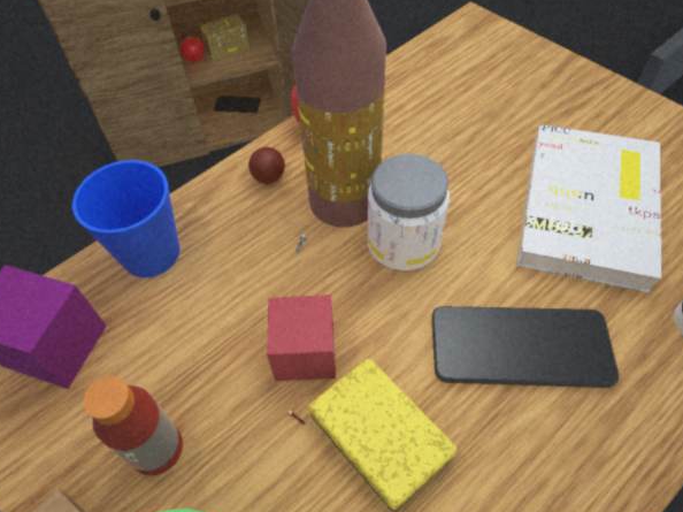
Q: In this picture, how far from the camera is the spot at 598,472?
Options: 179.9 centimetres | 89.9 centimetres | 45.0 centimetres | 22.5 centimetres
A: 45.0 centimetres
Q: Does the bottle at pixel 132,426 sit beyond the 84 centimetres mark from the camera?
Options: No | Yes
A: No
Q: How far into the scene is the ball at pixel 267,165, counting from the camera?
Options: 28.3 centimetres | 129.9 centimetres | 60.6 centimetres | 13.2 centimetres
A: 60.6 centimetres
